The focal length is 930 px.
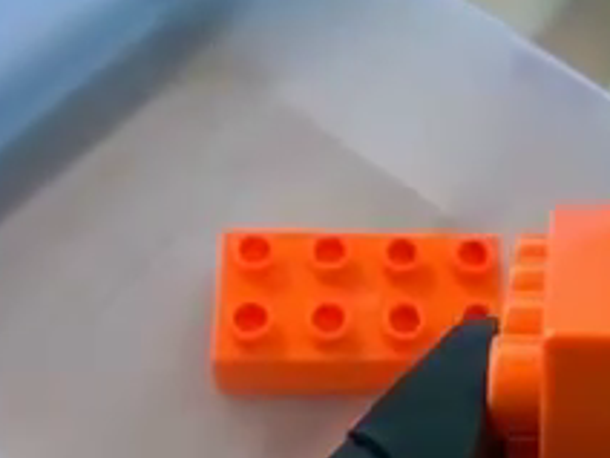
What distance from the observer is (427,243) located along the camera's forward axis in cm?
21.3

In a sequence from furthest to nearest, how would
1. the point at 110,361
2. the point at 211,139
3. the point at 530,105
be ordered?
the point at 211,139 > the point at 110,361 > the point at 530,105

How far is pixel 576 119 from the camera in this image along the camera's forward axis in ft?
0.62

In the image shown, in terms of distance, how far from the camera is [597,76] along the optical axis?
10.47 inches

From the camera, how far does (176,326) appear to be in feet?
0.75

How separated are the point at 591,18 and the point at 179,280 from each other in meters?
0.15

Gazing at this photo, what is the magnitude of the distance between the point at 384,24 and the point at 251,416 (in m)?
0.09

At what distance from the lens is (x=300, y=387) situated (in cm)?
21.2

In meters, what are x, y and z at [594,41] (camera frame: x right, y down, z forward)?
(0.088, -0.057, 0.273)

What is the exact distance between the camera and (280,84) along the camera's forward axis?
25.7 centimetres

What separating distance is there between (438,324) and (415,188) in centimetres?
5.2

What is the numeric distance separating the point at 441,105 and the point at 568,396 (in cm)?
15.4

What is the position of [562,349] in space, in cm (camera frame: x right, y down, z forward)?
(2.1, 1.0, 7.3)

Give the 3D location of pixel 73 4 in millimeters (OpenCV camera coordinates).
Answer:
(-50, -50, 223)

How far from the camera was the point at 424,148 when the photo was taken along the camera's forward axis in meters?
0.24

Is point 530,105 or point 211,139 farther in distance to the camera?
point 211,139

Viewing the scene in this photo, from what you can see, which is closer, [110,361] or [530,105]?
[530,105]

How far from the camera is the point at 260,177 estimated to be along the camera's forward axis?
0.25 metres

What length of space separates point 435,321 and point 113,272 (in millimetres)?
80

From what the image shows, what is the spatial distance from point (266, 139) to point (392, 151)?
0.03 metres

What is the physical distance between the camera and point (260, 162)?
0.25 m

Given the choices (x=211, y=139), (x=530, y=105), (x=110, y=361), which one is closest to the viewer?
(x=530, y=105)
